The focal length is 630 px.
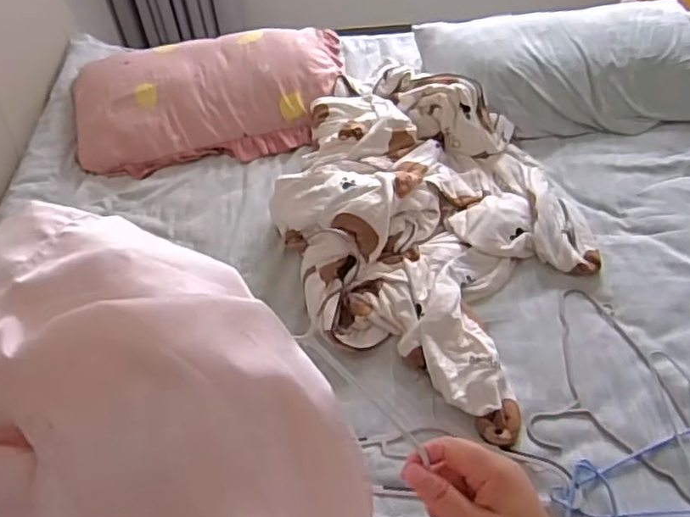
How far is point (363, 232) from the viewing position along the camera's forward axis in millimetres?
1179

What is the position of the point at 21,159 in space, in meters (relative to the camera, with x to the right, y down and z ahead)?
(-0.791, -0.243, 1.482)

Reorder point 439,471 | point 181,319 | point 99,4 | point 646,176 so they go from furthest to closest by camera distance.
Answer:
point 99,4 > point 646,176 > point 439,471 > point 181,319

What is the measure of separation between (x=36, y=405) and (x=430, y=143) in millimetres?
1174

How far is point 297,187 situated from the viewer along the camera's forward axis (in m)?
1.248

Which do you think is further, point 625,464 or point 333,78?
point 333,78

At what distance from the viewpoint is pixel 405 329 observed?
113.6 centimetres

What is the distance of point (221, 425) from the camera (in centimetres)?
30.9

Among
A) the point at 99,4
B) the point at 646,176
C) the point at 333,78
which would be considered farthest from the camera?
the point at 99,4

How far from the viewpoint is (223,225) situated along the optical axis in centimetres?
135.4

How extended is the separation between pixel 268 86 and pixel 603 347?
938 mm

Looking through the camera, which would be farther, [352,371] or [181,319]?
[352,371]

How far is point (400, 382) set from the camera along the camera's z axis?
1.102 meters

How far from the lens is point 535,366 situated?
111.9 cm

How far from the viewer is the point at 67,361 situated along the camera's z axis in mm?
311

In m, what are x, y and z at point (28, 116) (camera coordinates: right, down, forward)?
(-0.797, -0.359, 1.523)

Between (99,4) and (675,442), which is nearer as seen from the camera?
(675,442)

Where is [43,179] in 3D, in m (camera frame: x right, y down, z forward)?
(-0.722, -0.191, 1.458)

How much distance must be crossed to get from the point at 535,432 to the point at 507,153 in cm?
64.4

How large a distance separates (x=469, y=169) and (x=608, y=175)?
0.299 metres

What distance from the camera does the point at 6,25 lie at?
1.470m

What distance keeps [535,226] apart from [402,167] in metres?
0.288

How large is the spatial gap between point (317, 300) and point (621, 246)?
0.606m
